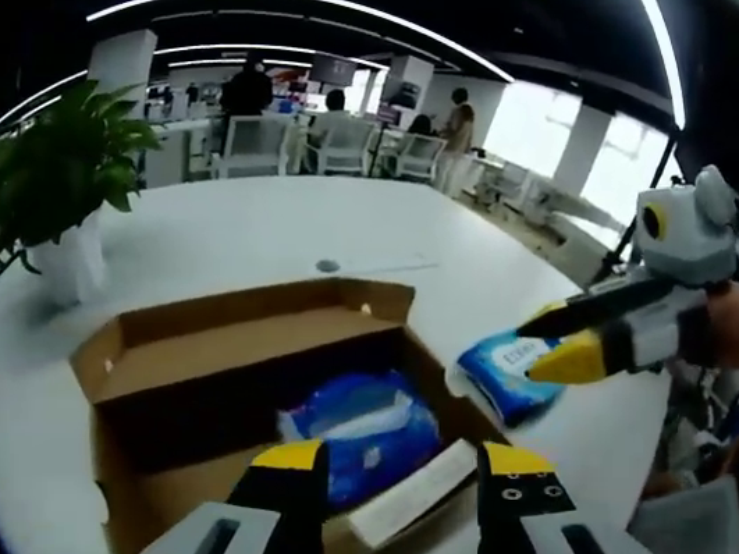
What is the depth value of the point at (x=356, y=241)?
Answer:
0.62 metres, roughly.
What is the depth value of the point at (x=288, y=91)?
Answer:
5.66 metres, roughly.
What is the depth value of the point at (x=319, y=105)?
Answer:
2.83 metres, roughly.
What is the depth value of the point at (x=224, y=451)?
Answer:
0.21 metres, roughly.
What is the depth value of the point at (x=425, y=358)?
Answer:
0.25 metres, roughly.
